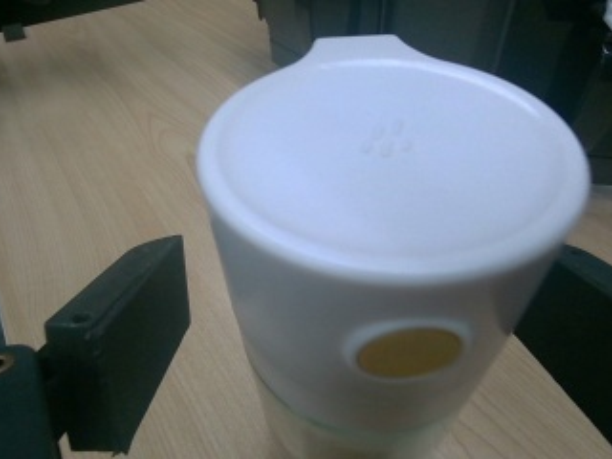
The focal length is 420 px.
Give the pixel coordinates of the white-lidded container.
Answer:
(391,249)

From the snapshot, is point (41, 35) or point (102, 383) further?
point (41, 35)

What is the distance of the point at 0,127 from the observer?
33.2 cm

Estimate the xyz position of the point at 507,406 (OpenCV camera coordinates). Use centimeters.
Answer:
(8.3, 7.3, 16.9)

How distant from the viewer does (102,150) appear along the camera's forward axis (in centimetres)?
30.3

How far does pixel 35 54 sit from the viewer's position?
0.44m

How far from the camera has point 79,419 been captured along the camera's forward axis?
0.07m

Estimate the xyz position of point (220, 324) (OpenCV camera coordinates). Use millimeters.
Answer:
(-40, 45, 196)

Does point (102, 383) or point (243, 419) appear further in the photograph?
point (243, 419)

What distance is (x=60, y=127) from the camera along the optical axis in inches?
12.98

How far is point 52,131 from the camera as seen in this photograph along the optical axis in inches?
12.81

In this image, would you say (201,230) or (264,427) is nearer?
(264,427)

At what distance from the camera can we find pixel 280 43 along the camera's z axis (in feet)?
1.15

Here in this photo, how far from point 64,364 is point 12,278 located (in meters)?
0.19

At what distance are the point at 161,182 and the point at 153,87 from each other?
15.1cm

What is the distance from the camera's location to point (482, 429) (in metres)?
0.16

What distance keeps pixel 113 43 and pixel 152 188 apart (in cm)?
28.7

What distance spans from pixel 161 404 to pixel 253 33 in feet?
1.35
